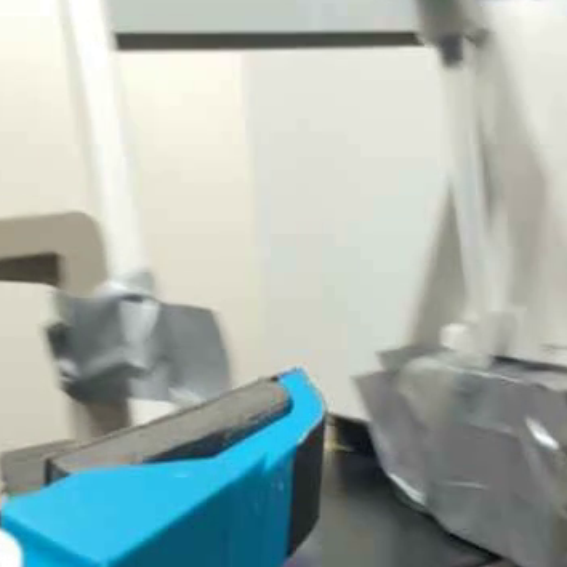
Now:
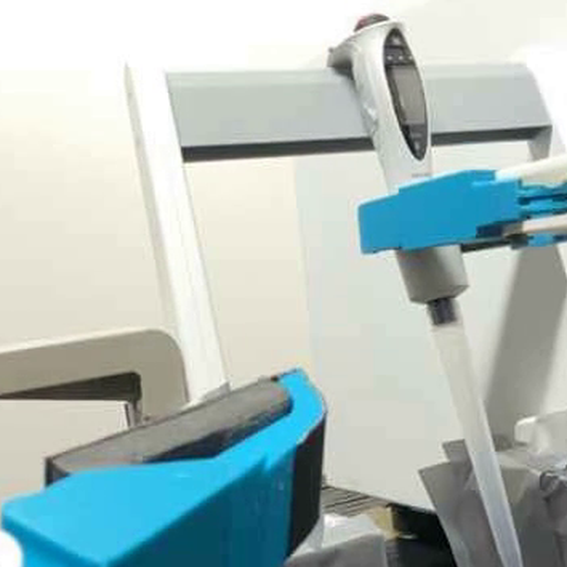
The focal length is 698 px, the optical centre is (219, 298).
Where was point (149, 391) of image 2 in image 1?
[72, 275]
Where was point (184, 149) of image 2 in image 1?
[117, 35]
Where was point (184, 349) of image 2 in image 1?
[109, 233]
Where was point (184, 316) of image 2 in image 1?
[109, 200]
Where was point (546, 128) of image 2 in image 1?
[484, 34]
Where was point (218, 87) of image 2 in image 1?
out of view
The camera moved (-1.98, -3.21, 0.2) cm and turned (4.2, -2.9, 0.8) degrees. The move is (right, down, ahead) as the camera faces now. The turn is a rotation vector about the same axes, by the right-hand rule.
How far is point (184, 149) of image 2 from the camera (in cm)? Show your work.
Same point in image 1: (117, 35)
Lens distortion: small
With the camera's turn undone = (117, 35) rotated by (-4.2, 2.9, -0.8) degrees = (152, 95)
Shift in y = 95 - 149 = -54 px
Pixels from centre = 95 - 298 = -203 px
Depth = (focal length × move down - pixels from centre × move ahead) / shift = (698 × (-3.21) - (-203) × 0.2) / (-54) = (-2240.58 - (-40.6)) / (-54) = -2199.98 / (-54) = 40.7 cm
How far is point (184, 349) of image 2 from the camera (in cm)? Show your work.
Same point in image 1: (109, 233)
Lens distortion: small
With the camera's turn undone = (109, 233) rotated by (-4.2, 2.9, -0.8) degrees = (145, 286)
Shift in y = 286 - 349 = -63 px
Pixels from centre = 286 - 298 = -12 px
Depth = (focal length × move down - pixels from centre × move ahead) / shift = (698 × (-3.21) - (-12) × 0.2) / (-63) = (-2240.58 - (-2.4)) / (-63) = -2238.18 / (-63) = 35.5 cm
